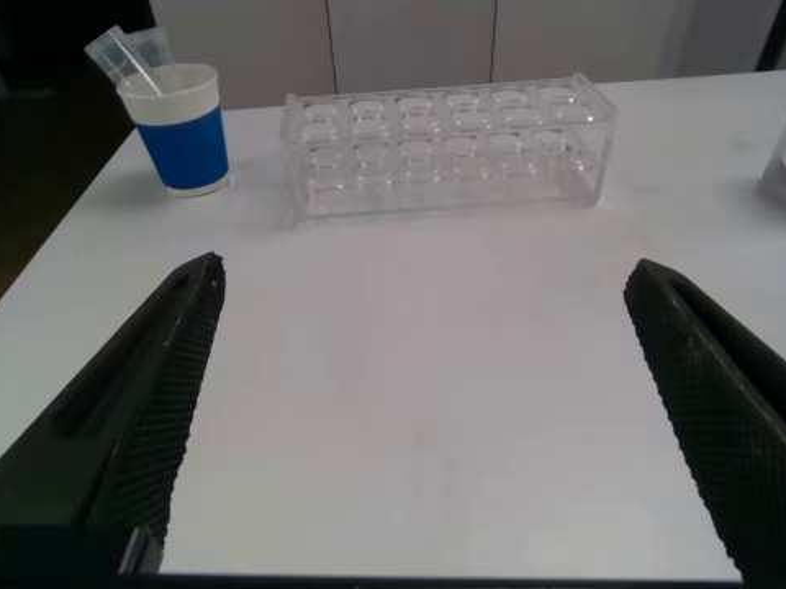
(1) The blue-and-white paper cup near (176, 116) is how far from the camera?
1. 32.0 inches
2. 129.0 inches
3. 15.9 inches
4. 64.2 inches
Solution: 3. 15.9 inches
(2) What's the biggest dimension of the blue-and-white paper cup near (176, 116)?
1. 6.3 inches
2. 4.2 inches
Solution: 2. 4.2 inches
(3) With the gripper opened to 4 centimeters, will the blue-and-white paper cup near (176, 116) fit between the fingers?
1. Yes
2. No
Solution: 2. No
